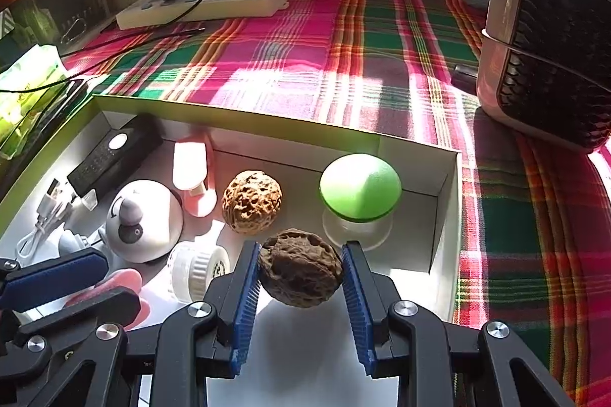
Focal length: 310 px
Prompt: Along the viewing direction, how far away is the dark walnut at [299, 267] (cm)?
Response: 10.1 cm

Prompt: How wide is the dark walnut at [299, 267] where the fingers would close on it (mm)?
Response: 31 mm

